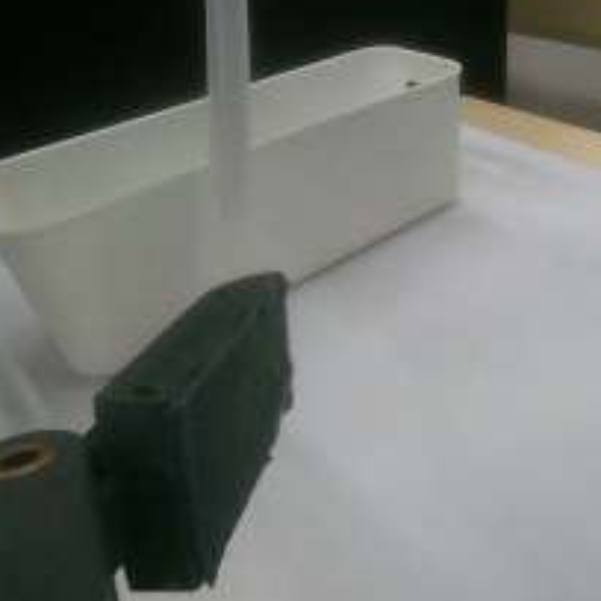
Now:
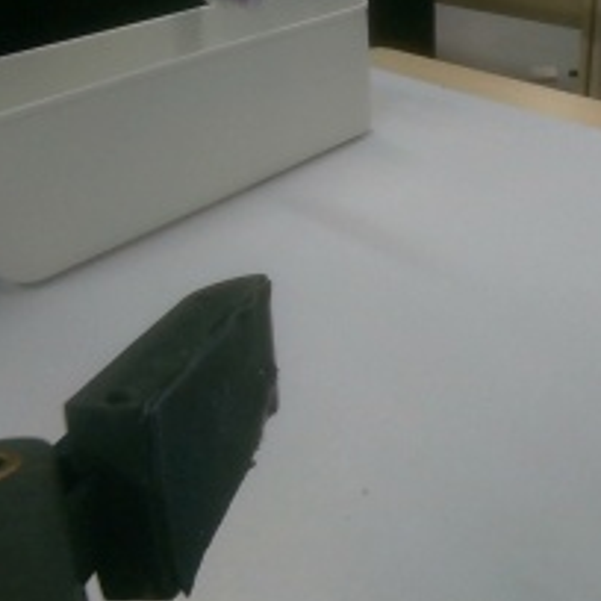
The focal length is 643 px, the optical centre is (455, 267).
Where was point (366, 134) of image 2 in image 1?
[452, 203]
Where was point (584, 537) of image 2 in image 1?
out of view
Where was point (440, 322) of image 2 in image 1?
[546, 451]
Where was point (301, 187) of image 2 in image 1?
[386, 266]
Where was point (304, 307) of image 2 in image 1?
[393, 422]
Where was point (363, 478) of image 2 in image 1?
out of view
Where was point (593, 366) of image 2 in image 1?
out of view
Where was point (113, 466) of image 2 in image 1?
on the gripper
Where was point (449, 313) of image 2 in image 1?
[555, 439]
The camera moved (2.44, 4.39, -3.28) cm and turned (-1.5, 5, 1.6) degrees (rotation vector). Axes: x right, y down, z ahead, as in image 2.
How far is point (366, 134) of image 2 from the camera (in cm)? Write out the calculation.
Match in image 1: (452, 203)
Lens distortion: small
With the camera's turn undone = (452, 203) rotated by (1.5, -5, -1.6) degrees = (394, 187)
Shift in y = 187 - 134 = 53 px
Pixels from centre = 187 - 267 = -80 px
Depth = (focal length * move down - pixels from centre * move ahead) / shift = (643 * 4.39 - (-80) * (-3.28)) / 53 = (2822.77 - 262.4) / 53 = 2560.37 / 53 = 48.3 cm
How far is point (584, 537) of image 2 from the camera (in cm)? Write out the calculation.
Match in image 1: out of view, so can't triangulate
Depth by eye ~ 22.0 cm
